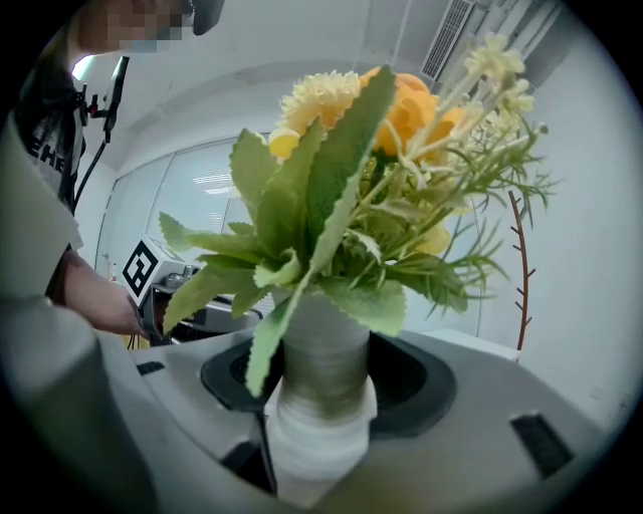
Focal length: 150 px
I need to know which is nearer the camera, the surface at [432, 329] or the surface at [213, 176].
the surface at [432, 329]
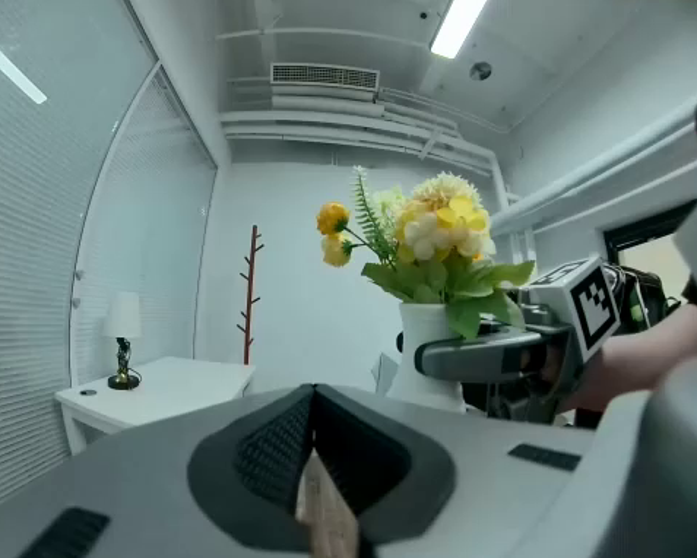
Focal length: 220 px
I need to know which is nearer the camera, the table at pixel [170, 381] or the surface at [186, 249].
the table at pixel [170, 381]
